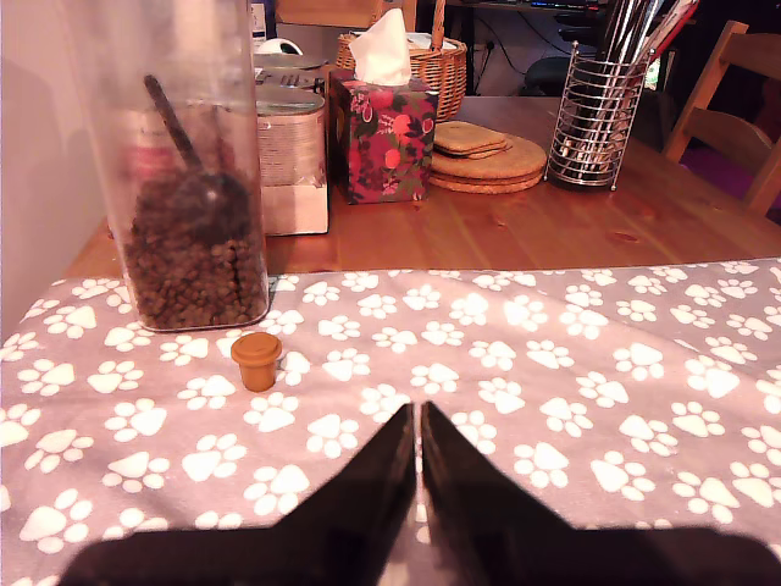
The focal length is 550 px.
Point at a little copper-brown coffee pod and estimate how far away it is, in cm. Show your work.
Pixel: (256, 350)
Edge pixels: (250, 334), (271, 385)
Apparent span = sqrt((271 - 250)^2 + (385 - 334)^2) = 55 px
Actual span ≈ 3.5 cm
Distance = focal length * actual span / apparent span = 550 * 3.5 / 55 = 35.0 cm
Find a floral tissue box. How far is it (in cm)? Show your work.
Pixel: (381, 125)
Edge pixels: (371, 201), (384, 86)
Apparent span = sqrt((384 - 371)^2 + (201 - 86)^2) = 116 px
Actual span ≈ 12.2 cm
Distance = focal length * actual span / apparent span = 550 * 12.2 / 116 = 57.8 cm
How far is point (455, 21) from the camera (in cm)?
316.1
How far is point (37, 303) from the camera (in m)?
0.421
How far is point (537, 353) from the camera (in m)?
0.399
